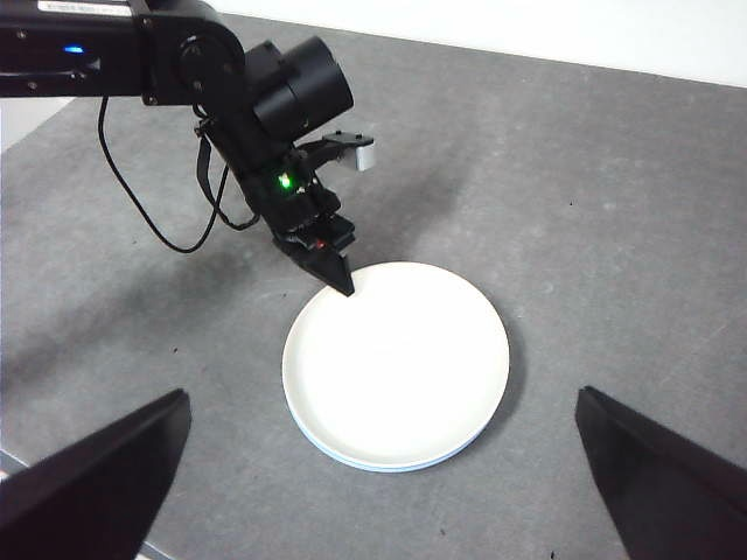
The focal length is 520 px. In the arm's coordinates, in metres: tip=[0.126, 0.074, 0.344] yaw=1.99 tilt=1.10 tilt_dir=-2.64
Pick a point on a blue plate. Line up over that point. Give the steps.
Blue plate: at (385, 466)
Spot straight below the gripper: below the picture
Offset right in the picture ≈ -0.045 m
Offset up in the picture ≈ 0.109 m
Picture right, in the arm's axes = (cos(yaw), sin(yaw)) = (cos(1.99), sin(1.99)) = (-0.407, 0.913)
Picture up, in the arm's axes = (-sin(yaw), cos(yaw)) = (-0.913, -0.407)
Move = offset right × picture right + offset up × picture up = -0.045 × (-0.407, 0.913) + 0.109 × (-0.913, -0.407) = (-0.081, -0.085) m
New position = tip + move = (0.126, 0.074) + (-0.081, -0.085) = (0.045, -0.011) m
Length of the move = √((-0.081)² + (-0.085)²) = 0.117 m
Lined up before the move (within 0.02 m)? 0.117 ≥ 0.02, so no
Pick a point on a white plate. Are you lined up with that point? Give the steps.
White plate: at (397, 356)
Spot straight below the gripper: below the picture
Offset right in the picture ≈ -0.034 m
Offset up in the picture ≈ 0.218 m
Picture right, in the arm's axes = (cos(yaw), sin(yaw)) = (cos(1.99), sin(1.99)) = (-0.407, 0.913)
Picture up, in the arm's axes = (-sin(yaw), cos(yaw)) = (-0.913, -0.407)
Move = offset right × picture right + offset up × picture up = -0.034 × (-0.407, 0.913) + 0.218 × (-0.913, -0.407) = (-0.185, -0.120) m
New position = tip + move = (0.126, 0.074) + (-0.185, -0.120) = (-0.059, -0.046) m
Length of the move = √((-0.185)² + (-0.120)²) = 0.221 m
Lined up (within 0.02 m)? 0.221 ≥ 0.02, so no
